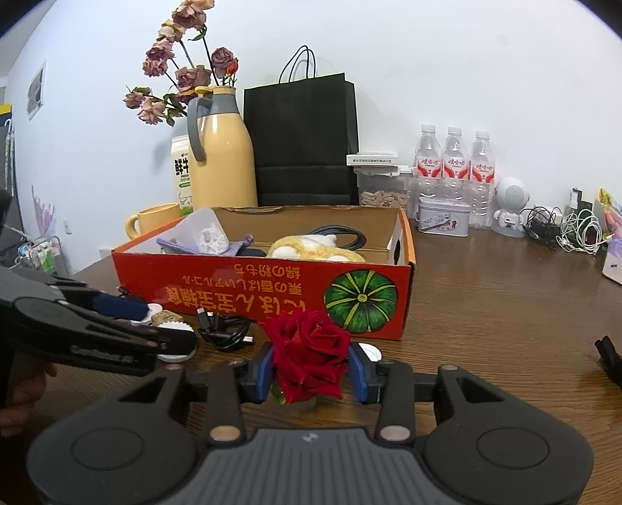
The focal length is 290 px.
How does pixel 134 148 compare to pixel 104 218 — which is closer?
pixel 134 148

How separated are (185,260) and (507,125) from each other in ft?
2.317

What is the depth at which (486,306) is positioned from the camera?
276 mm

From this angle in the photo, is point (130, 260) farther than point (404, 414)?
Yes

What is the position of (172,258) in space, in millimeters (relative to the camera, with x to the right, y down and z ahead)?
(-134, -21, 256)

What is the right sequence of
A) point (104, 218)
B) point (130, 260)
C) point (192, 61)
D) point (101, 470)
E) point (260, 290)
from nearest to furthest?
point (101, 470)
point (260, 290)
point (130, 260)
point (192, 61)
point (104, 218)

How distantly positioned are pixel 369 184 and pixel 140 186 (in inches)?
33.46

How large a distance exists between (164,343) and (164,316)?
4.39 inches

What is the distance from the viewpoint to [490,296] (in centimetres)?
29.7

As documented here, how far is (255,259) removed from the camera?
23.2 centimetres

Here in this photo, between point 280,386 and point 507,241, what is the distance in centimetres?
57.0

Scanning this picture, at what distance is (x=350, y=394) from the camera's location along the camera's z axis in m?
0.188

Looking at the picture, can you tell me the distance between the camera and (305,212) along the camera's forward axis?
0.440m

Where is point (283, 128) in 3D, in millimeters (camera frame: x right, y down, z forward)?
(-61, -334, 569)

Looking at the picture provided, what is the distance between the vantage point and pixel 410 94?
53.7cm

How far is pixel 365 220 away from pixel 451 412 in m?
0.379

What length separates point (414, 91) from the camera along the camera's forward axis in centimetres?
53.1

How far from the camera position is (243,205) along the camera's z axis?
1.805 feet

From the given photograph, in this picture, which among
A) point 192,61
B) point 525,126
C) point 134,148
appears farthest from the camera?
point 134,148

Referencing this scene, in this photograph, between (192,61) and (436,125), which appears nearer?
(436,125)

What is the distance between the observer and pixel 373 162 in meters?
0.493

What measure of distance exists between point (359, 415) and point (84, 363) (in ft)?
0.544

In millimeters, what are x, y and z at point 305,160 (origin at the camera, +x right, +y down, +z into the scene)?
(-13, -256, 578)
